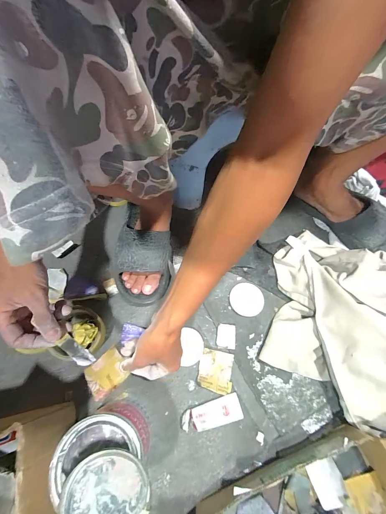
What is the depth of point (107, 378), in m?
0.396
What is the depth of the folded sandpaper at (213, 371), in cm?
43.2
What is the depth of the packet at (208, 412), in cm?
40.2
